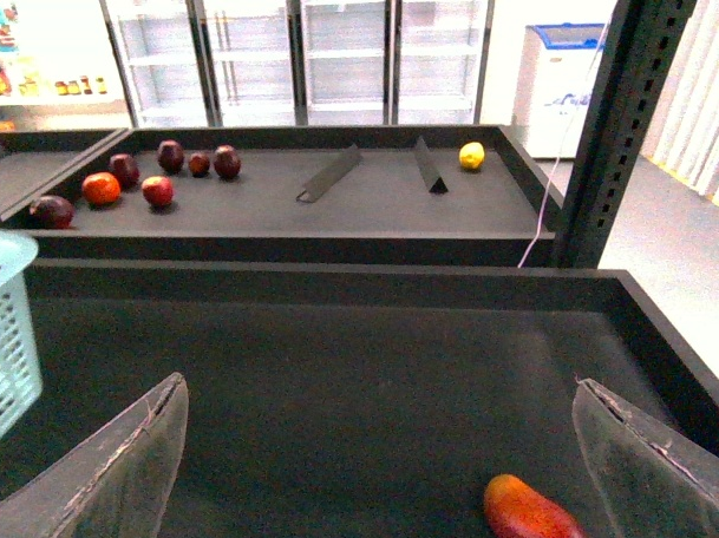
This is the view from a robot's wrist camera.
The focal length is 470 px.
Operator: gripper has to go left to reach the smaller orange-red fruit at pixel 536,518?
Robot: No.
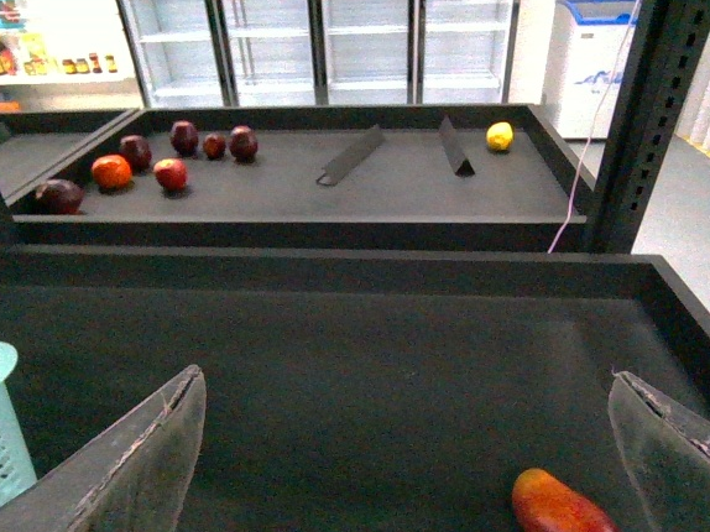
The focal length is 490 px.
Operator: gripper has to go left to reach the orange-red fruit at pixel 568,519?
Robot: No.
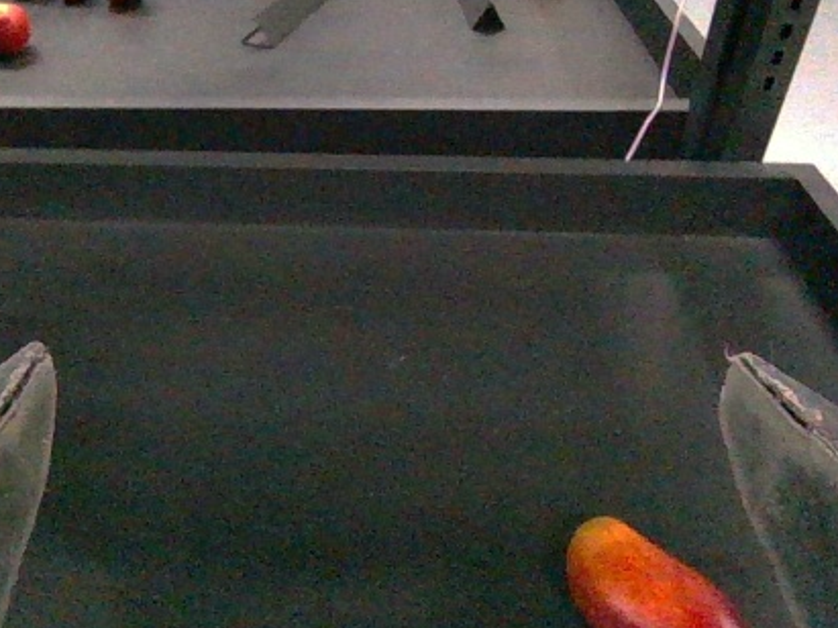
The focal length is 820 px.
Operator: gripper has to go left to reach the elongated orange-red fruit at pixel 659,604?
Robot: No.
